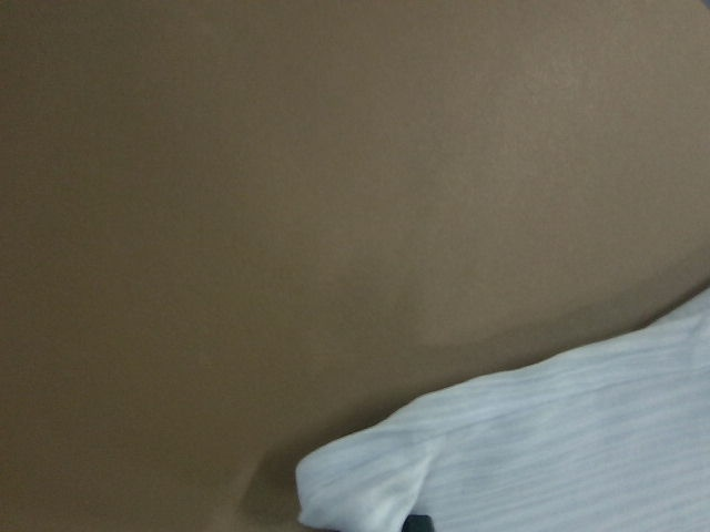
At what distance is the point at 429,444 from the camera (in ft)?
0.487

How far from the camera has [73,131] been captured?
0.126 meters

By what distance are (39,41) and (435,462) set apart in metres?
0.151

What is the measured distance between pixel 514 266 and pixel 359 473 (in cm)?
8.1

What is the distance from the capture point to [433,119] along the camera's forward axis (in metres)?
0.158

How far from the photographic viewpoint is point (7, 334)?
0.402 ft

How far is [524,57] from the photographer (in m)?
0.168

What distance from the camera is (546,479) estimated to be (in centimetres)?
16.0

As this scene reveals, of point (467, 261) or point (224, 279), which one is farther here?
point (467, 261)

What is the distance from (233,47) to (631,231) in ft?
0.480

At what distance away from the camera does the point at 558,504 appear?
16.1 cm

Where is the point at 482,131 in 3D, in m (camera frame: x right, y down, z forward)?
(0.040, -0.044, 0.163)

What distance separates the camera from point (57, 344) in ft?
0.414

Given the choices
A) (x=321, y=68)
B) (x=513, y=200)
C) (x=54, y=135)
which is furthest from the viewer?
(x=513, y=200)

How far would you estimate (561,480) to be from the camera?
16.1 centimetres

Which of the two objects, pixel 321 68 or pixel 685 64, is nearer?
pixel 321 68

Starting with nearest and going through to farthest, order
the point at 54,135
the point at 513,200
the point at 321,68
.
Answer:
the point at 54,135
the point at 321,68
the point at 513,200

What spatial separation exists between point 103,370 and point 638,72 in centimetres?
19.5

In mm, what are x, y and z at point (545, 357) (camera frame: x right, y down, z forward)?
(63, 30, 173)

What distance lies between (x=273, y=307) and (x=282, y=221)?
0.024 m

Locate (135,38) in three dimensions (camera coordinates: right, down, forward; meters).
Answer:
(-0.055, -0.058, 0.130)

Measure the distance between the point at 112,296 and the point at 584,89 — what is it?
0.528ft

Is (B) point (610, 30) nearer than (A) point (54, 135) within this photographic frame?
No
